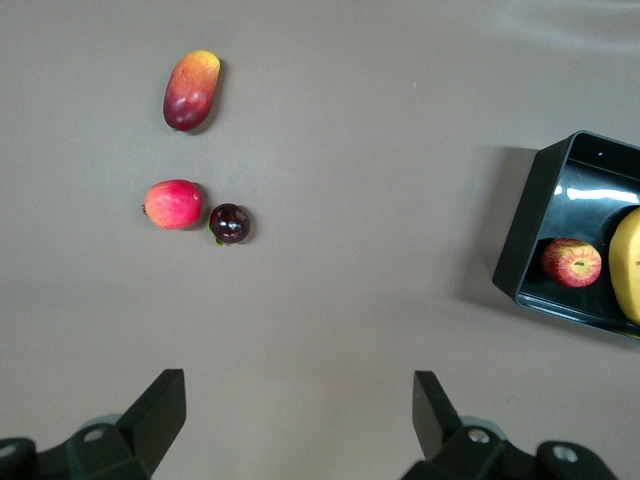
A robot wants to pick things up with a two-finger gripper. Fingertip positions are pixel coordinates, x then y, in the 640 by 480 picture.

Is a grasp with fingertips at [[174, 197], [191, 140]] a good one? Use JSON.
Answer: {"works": false, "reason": "finger_hits_object"}

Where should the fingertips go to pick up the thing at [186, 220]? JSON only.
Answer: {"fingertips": [[175, 174], [177, 234]]}

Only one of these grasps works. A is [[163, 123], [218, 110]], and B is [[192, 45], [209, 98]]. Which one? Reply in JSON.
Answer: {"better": "A", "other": "finger_hits_object"}

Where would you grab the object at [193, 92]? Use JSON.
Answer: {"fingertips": [[167, 77], [224, 90]]}

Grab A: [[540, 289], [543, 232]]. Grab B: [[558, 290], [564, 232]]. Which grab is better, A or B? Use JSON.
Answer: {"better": "B", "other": "slips"}

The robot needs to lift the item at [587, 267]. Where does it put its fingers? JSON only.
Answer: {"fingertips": [[557, 290], [574, 232]]}

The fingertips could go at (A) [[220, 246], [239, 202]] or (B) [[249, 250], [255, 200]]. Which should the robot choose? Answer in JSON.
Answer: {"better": "A", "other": "slips"}

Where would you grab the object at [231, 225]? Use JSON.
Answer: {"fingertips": [[226, 197], [236, 249]]}

